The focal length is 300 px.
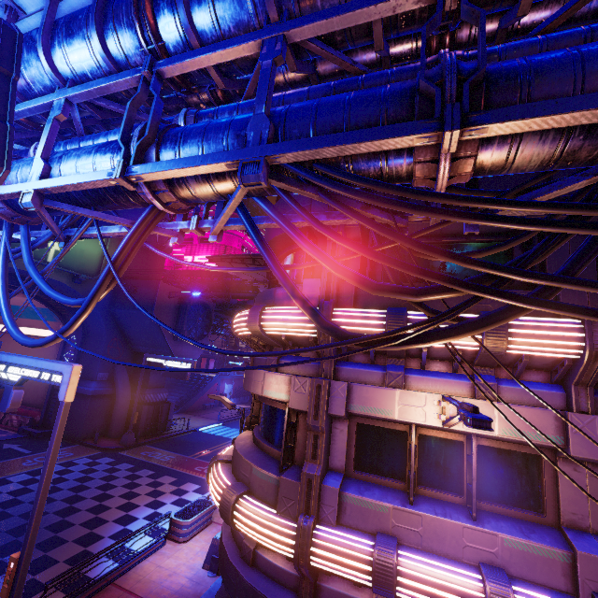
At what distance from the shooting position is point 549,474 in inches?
234

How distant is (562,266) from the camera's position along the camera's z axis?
3.55m

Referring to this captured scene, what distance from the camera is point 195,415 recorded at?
37.7 meters

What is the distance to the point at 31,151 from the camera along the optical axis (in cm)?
802

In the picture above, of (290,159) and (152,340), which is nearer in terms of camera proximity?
(290,159)

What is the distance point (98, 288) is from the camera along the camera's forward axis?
607 cm

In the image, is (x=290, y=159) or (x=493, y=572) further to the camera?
(x=493, y=572)

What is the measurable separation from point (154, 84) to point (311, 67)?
3088mm

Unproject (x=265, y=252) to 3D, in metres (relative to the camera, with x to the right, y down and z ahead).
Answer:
(-0.54, -0.76, 4.91)

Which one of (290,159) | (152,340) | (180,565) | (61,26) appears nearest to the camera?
(290,159)

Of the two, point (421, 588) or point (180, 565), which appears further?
point (180, 565)

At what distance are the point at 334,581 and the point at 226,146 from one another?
9086 millimetres

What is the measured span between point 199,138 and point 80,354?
2886cm

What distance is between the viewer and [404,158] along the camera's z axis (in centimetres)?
412

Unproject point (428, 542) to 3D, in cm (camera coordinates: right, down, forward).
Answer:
(255, 480, 590)

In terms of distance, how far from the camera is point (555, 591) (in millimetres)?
5137

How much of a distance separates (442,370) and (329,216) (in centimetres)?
440

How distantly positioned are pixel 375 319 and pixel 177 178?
16.0 ft

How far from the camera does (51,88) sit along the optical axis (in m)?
6.71

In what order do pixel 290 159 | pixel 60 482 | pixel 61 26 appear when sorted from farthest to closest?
pixel 60 482
pixel 61 26
pixel 290 159

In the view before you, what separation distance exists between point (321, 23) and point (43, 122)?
798cm

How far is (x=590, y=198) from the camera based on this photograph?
351cm

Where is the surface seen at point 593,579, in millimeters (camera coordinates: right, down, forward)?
(4883, 4651, 4953)
